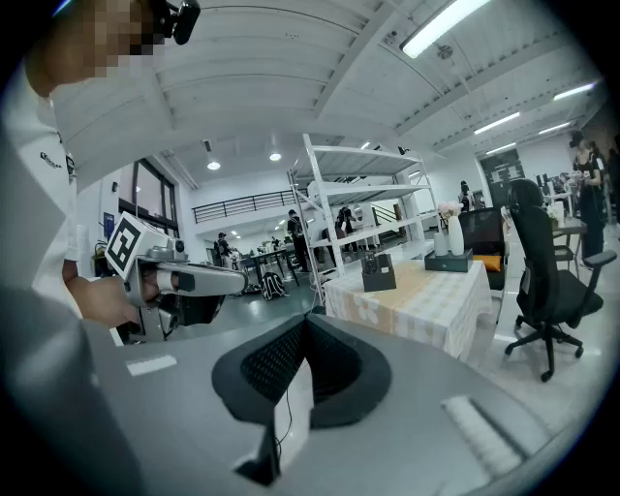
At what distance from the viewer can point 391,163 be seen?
176.9 centimetres

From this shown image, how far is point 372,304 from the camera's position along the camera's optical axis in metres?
0.607

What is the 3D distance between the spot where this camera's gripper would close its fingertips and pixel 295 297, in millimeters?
2186

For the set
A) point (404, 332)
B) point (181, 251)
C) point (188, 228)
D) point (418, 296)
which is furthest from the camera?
point (188, 228)

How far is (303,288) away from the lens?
248.6 cm

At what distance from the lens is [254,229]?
6.429 meters

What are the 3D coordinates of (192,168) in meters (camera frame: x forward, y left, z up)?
(4.493, 4.536, 2.970)

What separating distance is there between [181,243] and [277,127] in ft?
7.293

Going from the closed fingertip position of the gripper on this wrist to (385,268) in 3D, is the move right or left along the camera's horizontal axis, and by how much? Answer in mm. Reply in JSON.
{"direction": "right", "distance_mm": 402}

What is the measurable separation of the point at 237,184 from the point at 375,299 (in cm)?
728.7

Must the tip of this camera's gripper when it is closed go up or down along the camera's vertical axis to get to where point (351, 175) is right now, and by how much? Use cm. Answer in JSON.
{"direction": "up", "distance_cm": 108.0}

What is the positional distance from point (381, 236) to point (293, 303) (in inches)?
158.83

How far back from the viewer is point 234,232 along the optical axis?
6.214 meters

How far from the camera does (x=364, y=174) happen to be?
212.1 cm

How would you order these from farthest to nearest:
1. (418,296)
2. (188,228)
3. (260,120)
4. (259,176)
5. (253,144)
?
(259,176) > (188,228) > (253,144) > (260,120) > (418,296)

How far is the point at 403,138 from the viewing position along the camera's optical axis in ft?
8.158

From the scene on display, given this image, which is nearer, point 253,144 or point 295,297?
point 295,297

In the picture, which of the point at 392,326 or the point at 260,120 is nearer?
the point at 392,326

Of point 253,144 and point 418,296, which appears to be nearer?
point 418,296

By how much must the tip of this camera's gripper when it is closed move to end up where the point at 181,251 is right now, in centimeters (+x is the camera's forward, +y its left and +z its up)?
(7.6, 18.5, 4.1)

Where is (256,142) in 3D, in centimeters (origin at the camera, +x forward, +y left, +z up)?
(445.3, 183.8, 358.1)

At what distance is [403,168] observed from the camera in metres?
2.038

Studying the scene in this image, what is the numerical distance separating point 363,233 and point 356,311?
72.8cm

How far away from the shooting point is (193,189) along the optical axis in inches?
220.67

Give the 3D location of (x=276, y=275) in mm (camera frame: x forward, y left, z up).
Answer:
(2334, 514, -519)

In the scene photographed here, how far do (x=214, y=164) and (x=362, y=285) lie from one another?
21.671 ft

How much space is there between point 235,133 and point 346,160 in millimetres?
1498
